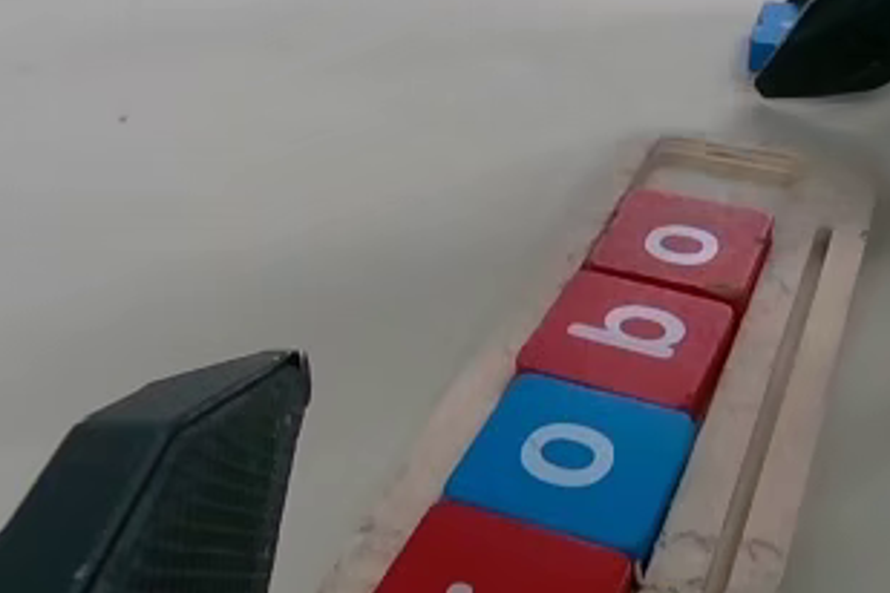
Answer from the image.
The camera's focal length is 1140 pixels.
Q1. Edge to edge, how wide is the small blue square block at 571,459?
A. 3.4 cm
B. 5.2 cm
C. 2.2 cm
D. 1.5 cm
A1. A

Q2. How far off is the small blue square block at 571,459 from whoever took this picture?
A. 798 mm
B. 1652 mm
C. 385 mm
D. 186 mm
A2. D

